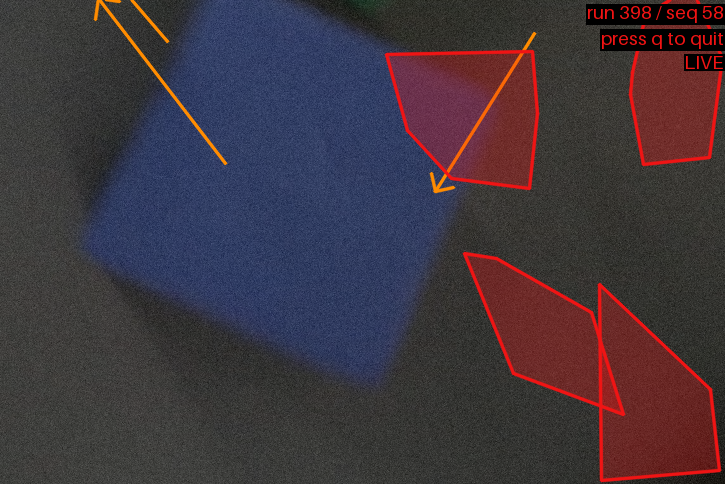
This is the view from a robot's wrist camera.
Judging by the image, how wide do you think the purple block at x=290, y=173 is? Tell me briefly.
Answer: My estimate is 0.060 m.
